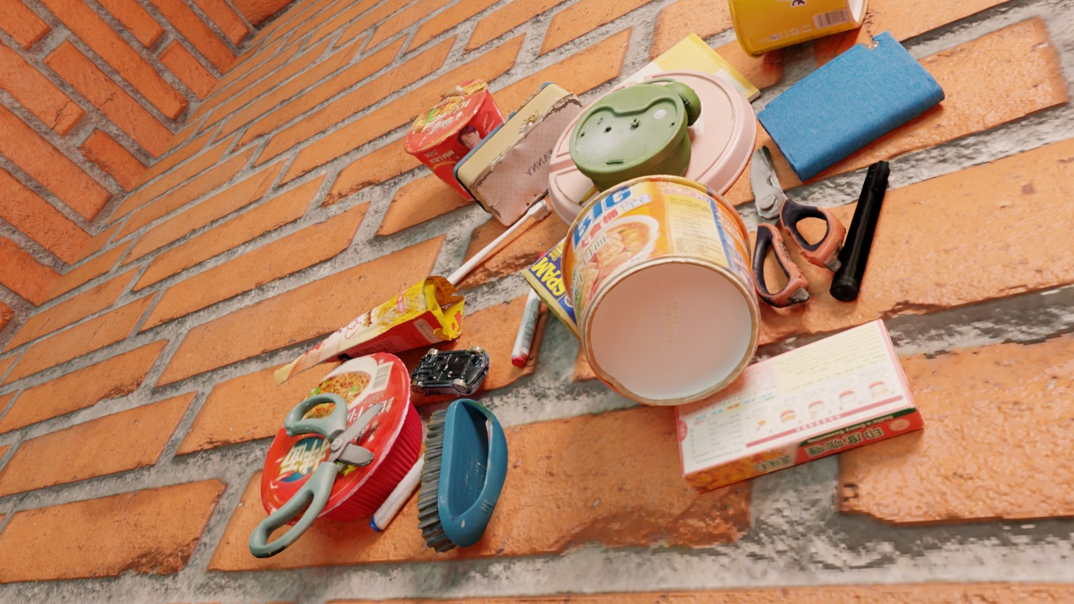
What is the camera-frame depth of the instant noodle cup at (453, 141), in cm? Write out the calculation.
Edge pixels: (486, 83), (421, 162)
Real span parallel to the image plane ≈ 13.6 cm
Span in pixels = sqrt((486 - 421)^2 + (162 - 83)^2) = 102 px
Focal length ≈ 770 px
Distance from the camera = focal length * real span / span in pixels = 770 * 13.6 / 102 = 102.7 cm
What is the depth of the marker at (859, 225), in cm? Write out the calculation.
Edge pixels: (879, 160), (841, 300)
Real span parallel to the image plane ≈ 11.2 cm
Span in pixels = sqrt((879 - 841)^2 + (300 - 160)^2) = 145 px
Distance from the camera = focal length * real span / span in pixels = 770 * 11.2 / 145 = 59.5 cm
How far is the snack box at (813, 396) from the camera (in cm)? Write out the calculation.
Edge pixels: (678, 438), (903, 372)
Real span parallel to the image plane ≈ 16.2 cm
Span in pixels = sqrt((903 - 678)^2 + (438 - 372)^2) = 234 px
Distance from the camera = focal length * real span / span in pixels = 770 * 16.2 / 234 = 53.3 cm
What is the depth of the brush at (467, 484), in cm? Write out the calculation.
Edge pixels: (463, 398), (445, 551)
Real span parallel to the image plane ≈ 13.2 cm
Span in pixels = sqrt((463 - 445)^2 + (551 - 398)^2) = 154 px
Distance from the camera = focal length * real span / span in pixels = 770 * 13.2 / 154 = 66.0 cm
